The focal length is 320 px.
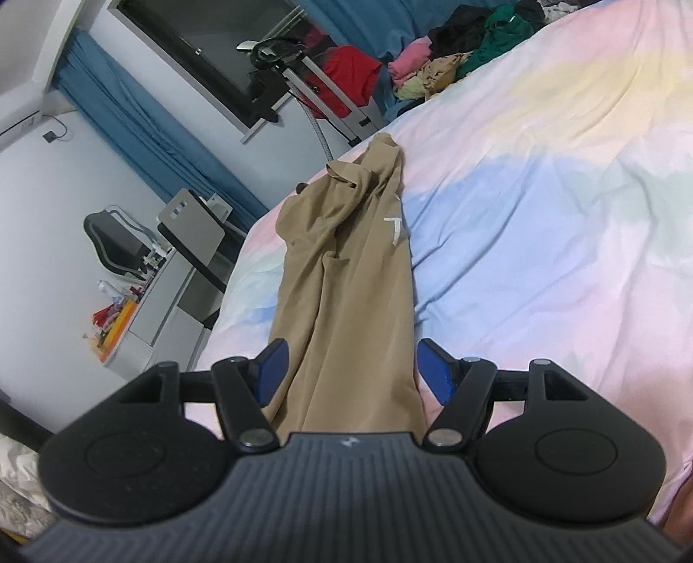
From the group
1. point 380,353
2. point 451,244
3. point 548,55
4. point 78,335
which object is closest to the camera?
point 380,353

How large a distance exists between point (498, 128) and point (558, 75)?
0.506 feet

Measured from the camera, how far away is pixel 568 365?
0.17m

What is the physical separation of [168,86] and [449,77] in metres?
1.57

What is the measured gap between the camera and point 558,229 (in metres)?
0.23

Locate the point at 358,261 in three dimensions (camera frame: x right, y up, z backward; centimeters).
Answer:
(1.0, 0.7, -39.5)

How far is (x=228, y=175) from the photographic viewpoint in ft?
5.96

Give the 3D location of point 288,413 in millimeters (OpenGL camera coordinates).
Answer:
(-65, -153, -307)

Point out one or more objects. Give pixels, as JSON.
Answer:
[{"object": "tan garment", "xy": [347, 277]}]

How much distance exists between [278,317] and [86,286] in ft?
4.64

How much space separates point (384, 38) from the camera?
1.22 meters

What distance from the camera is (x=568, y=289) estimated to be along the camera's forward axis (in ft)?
0.65

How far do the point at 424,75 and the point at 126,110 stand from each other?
169.9 cm

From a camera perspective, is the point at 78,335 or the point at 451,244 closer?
the point at 451,244

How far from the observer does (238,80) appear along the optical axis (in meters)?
1.58

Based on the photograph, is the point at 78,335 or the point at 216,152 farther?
the point at 216,152

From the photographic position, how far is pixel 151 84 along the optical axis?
56.87 inches

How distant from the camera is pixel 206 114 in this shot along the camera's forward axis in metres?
1.61
